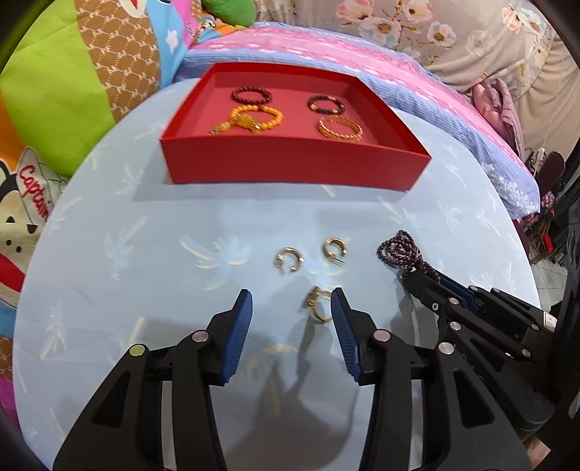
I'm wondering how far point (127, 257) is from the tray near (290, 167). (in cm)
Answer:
14.7
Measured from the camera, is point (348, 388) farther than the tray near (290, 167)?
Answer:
no
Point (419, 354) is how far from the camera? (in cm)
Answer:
6.9
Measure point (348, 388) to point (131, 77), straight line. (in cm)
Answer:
45.2
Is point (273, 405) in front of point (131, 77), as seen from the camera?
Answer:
yes
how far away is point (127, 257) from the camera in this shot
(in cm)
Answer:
13.4
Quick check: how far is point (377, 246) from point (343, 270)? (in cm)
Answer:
4.0
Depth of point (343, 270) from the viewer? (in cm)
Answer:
15.7
